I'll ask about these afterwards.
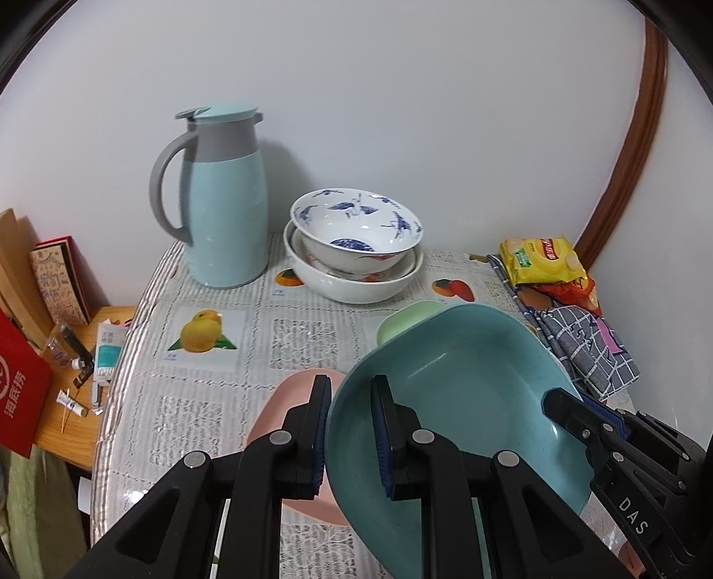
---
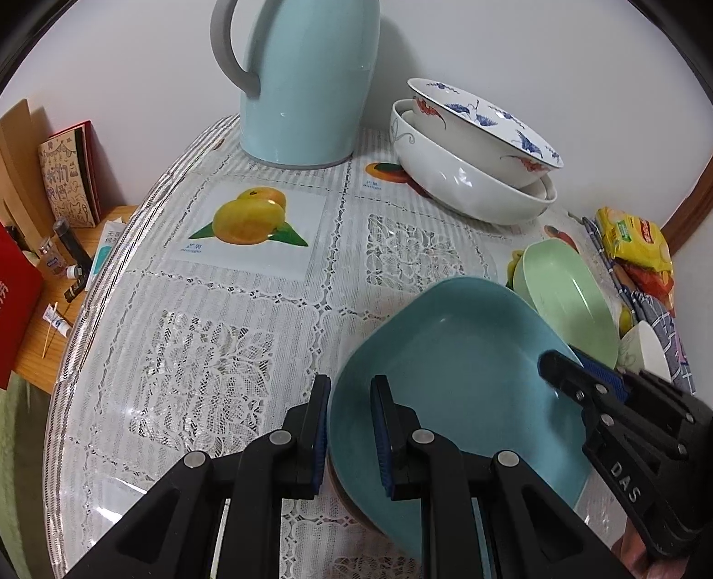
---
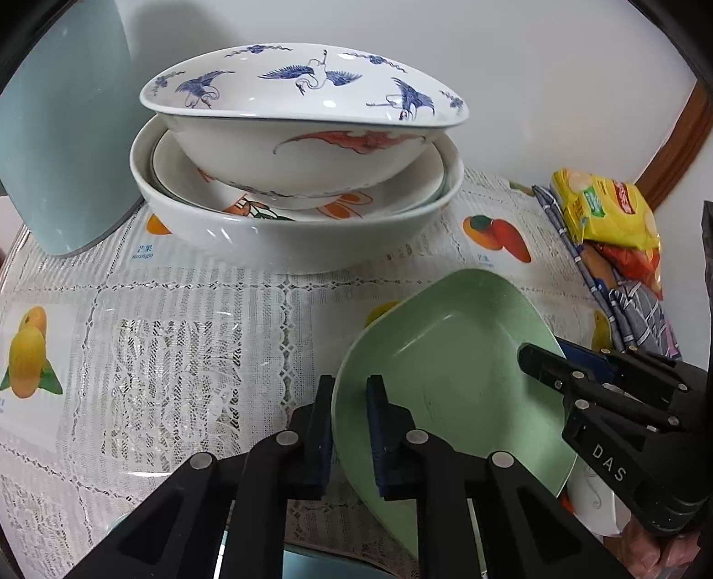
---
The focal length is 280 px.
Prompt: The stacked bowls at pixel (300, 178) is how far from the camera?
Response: 0.102 meters

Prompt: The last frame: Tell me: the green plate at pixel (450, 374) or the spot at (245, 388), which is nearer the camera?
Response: the spot at (245, 388)

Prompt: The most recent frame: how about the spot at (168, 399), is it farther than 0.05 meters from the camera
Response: yes

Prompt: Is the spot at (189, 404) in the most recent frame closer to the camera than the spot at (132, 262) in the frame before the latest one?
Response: yes

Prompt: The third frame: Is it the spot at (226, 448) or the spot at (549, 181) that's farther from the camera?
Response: the spot at (549, 181)

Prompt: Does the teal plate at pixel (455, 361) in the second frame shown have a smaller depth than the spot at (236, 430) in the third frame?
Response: no

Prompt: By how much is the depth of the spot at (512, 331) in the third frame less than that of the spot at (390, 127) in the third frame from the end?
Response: 0.235 meters

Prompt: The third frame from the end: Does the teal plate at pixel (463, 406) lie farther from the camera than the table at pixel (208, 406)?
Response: no

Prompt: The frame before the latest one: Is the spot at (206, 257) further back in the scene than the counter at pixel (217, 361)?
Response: yes

